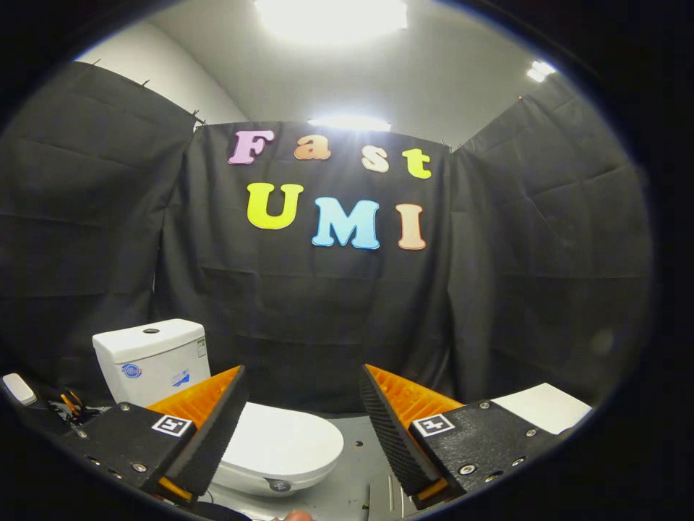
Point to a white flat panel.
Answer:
(546,407)

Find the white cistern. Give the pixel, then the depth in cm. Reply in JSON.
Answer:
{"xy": [151, 359], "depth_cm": 35.8}

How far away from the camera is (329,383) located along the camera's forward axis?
41.90 inches

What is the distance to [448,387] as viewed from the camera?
0.929 m

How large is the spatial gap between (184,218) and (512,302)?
1.673m

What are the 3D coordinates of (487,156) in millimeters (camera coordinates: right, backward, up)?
(818, -1036, 665)

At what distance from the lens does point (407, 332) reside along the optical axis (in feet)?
3.829

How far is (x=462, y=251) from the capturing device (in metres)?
1.109

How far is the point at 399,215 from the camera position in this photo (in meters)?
1.266

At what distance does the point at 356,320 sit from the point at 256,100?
2984mm

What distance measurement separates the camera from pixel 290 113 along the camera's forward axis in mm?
2380

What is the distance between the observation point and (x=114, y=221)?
0.708 metres

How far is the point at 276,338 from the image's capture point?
106.6 cm

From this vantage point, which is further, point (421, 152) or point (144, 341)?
point (421, 152)

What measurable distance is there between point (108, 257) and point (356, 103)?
2.840 meters

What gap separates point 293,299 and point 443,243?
847 mm

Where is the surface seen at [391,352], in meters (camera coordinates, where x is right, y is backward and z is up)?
(0.247, -1.140, -0.544)

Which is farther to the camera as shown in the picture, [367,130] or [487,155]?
[367,130]

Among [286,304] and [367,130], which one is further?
[367,130]
